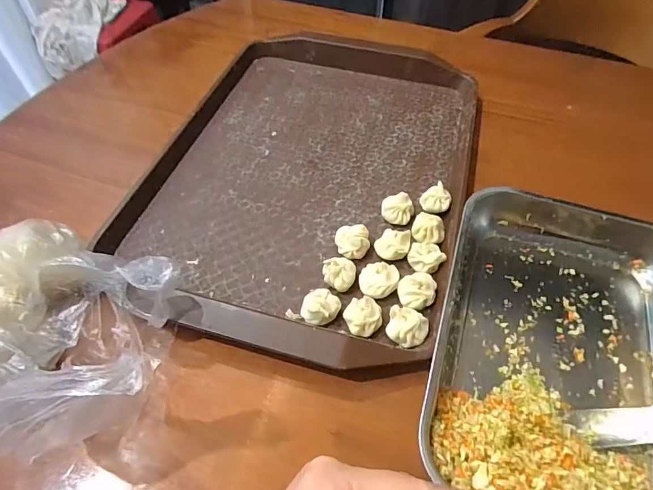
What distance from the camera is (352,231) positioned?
1.165ft

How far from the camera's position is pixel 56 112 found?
0.488m

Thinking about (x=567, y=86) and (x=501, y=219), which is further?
(x=567, y=86)

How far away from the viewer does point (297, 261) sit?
0.358 meters

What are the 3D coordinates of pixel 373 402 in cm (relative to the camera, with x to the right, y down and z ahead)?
(3.3, 11.2, 29.2)

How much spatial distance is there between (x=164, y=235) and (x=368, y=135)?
0.784ft

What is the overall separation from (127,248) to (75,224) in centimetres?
9.6

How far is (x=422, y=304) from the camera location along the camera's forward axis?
1.064ft

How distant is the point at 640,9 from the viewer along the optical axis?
2.709 ft

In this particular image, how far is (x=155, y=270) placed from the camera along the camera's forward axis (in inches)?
11.25

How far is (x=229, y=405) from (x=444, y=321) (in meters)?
0.163

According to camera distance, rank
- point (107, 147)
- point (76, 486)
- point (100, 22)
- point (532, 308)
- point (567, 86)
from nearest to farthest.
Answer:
point (76, 486), point (532, 308), point (107, 147), point (567, 86), point (100, 22)

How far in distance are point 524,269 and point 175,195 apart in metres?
0.337

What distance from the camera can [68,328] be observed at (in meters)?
0.286

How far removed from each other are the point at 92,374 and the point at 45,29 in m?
1.716

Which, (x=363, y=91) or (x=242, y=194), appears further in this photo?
(x=363, y=91)

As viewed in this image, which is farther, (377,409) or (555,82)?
(555,82)

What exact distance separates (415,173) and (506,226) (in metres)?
0.105

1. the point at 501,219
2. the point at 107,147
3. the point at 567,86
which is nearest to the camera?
the point at 501,219

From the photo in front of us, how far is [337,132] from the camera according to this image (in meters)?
0.459

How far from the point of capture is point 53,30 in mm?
1428

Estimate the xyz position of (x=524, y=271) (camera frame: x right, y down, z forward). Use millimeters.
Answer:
(174, 23, 359)

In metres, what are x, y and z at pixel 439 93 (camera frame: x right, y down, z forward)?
(0.141, -0.190, 0.509)
